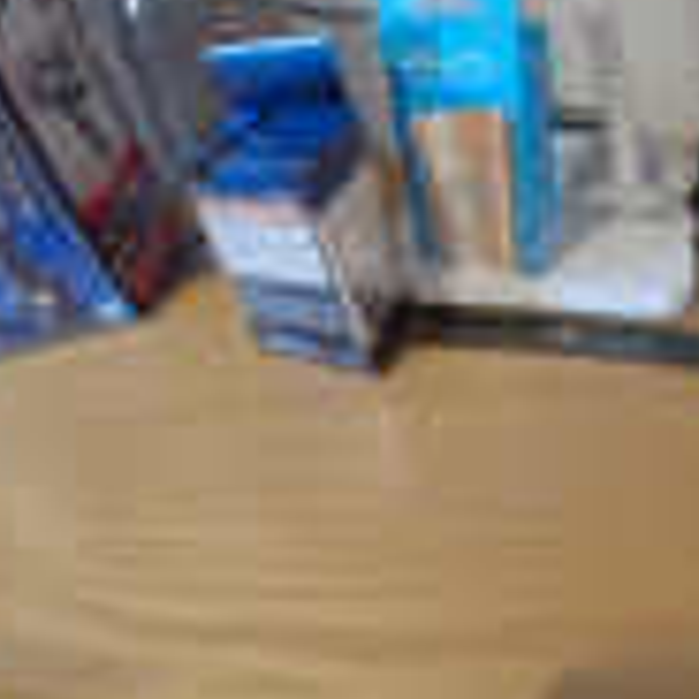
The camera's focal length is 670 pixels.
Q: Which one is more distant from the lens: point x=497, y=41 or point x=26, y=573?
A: Point x=26, y=573 is more distant.
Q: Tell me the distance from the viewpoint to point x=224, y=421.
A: Approximately 0.307 m.
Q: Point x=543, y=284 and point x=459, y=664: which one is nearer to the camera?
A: Point x=459, y=664.
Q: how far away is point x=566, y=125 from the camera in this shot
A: 0.397 m or so.
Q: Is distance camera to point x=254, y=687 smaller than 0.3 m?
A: yes
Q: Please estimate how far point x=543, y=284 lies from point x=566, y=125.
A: Approximately 0.170 m.
